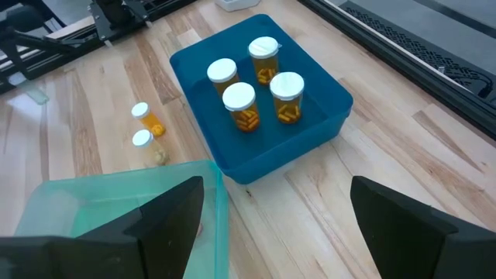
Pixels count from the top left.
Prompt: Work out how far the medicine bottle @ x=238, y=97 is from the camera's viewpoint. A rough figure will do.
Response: Close to 0.34 metres.

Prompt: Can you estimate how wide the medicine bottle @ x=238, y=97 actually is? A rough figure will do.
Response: Around 0.04 metres across.

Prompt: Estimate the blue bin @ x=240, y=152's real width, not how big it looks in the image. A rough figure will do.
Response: My estimate is 0.21 metres.

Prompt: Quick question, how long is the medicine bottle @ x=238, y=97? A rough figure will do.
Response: About 0.07 metres.

